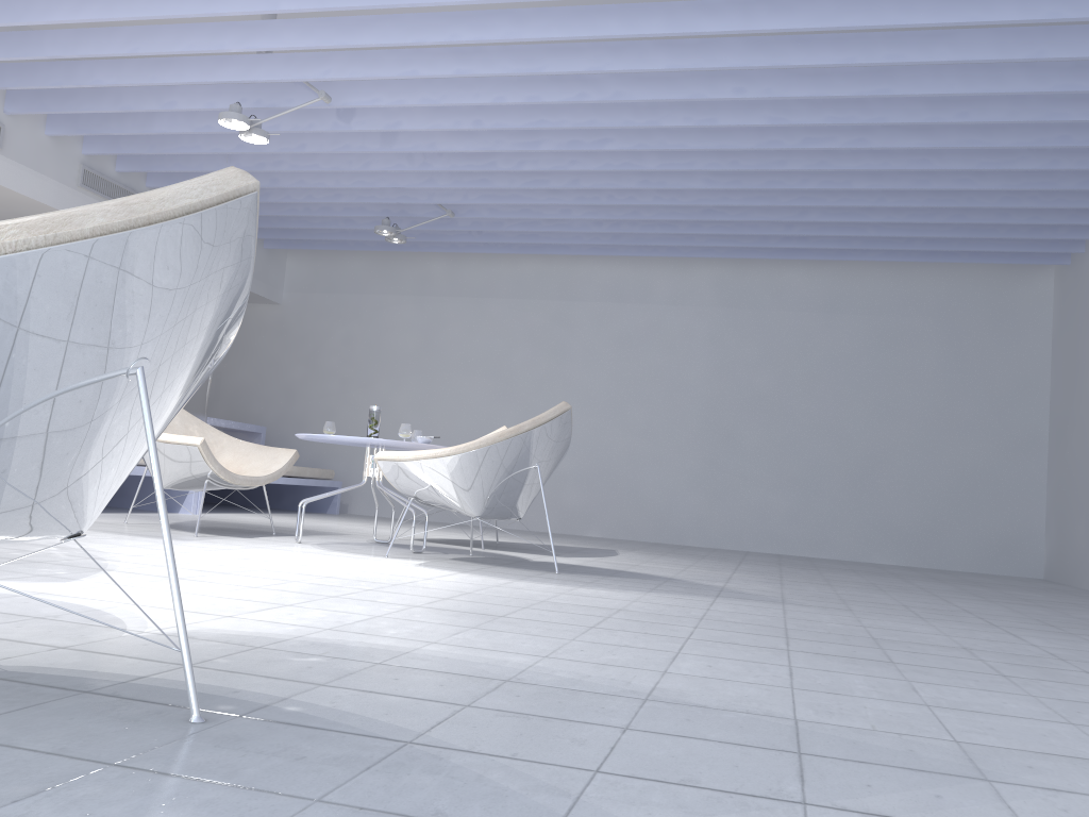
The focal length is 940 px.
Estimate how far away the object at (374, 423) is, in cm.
490.1
